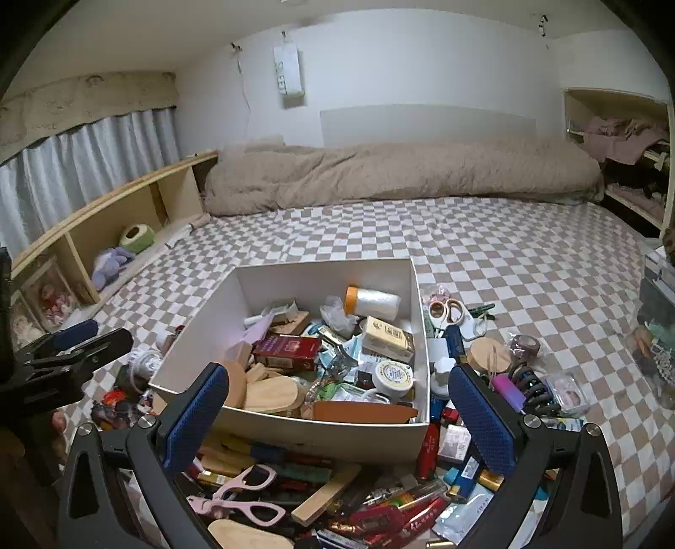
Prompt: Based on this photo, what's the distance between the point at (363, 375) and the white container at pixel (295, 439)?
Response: 123 millimetres.

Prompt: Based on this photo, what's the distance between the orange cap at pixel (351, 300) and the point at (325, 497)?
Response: 273 millimetres.

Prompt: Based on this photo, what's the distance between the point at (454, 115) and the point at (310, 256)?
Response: 1045 millimetres.

